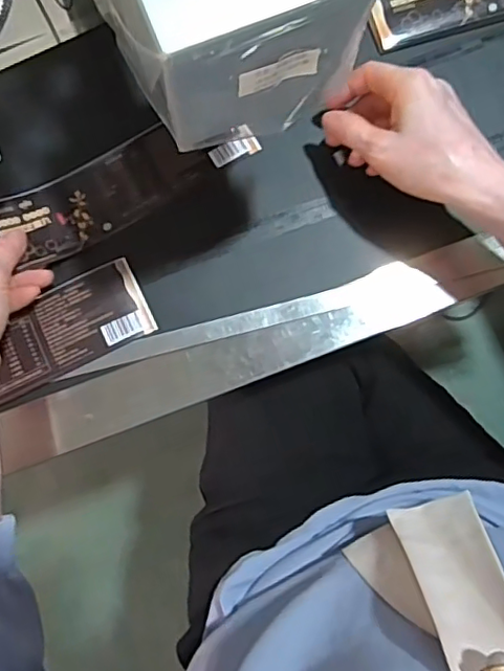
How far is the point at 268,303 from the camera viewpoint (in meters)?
0.479

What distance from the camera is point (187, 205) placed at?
19.17 inches

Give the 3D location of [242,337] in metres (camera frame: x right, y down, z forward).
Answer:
(-0.008, -0.001, 0.482)

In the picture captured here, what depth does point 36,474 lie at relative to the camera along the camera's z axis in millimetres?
1101

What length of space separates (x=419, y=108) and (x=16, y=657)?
1.402 feet

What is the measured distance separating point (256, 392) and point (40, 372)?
212mm

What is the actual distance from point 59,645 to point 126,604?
126mm

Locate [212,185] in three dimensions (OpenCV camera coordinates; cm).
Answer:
(-3.3, -12.5, 48.8)

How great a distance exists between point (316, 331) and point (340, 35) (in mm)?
256

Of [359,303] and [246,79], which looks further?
[359,303]

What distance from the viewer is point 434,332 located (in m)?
1.163

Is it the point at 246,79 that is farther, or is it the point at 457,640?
the point at 457,640

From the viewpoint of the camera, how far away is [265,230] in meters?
0.485

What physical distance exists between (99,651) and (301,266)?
34.80 inches

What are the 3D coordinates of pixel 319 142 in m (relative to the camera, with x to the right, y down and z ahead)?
(0.054, -0.161, 0.488)

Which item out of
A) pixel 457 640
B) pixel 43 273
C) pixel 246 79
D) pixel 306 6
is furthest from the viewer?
pixel 43 273

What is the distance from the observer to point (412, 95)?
40.2 centimetres

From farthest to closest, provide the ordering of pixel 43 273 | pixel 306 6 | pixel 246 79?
1. pixel 43 273
2. pixel 246 79
3. pixel 306 6

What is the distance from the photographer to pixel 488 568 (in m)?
0.371

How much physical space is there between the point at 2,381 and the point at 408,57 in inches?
16.62

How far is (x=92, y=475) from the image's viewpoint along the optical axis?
1.108m

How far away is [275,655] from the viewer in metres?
0.390
